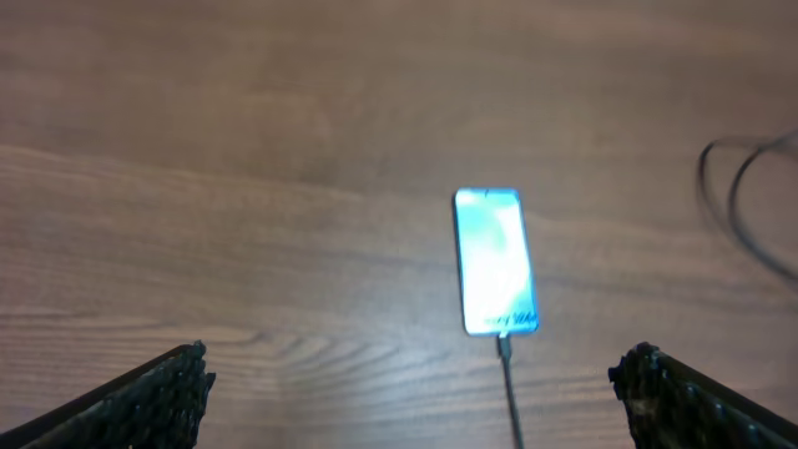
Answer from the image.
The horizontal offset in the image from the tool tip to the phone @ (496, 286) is 0.10 m right.
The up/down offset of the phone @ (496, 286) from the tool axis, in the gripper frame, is 0.17 m down.
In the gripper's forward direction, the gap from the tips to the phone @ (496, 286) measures 0.28 m.
